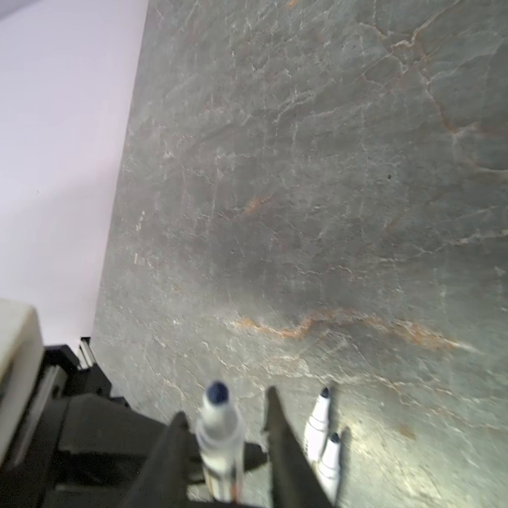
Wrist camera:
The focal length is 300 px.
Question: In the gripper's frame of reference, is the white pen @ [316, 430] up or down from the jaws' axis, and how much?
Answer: down: 9.2 cm

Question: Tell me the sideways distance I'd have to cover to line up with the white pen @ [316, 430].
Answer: right: 5.8 cm

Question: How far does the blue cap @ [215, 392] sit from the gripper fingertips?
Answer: 3.0 cm

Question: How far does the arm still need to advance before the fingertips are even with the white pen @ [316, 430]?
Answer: 6.2 cm

